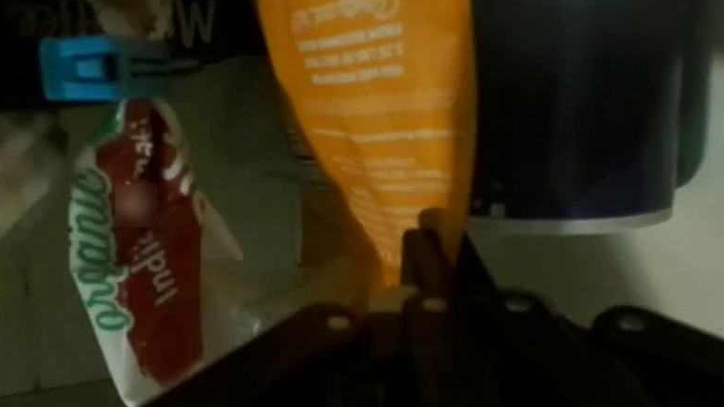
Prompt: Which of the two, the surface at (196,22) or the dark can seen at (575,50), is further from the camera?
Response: the surface at (196,22)

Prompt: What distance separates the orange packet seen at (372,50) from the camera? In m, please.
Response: 0.165 metres

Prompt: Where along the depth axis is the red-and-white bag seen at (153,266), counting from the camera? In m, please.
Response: 0.172 metres

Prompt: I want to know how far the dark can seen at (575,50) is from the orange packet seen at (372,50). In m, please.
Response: 0.053 metres

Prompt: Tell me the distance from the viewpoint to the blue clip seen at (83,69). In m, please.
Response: 0.141 metres

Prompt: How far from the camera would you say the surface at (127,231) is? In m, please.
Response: 0.169 metres

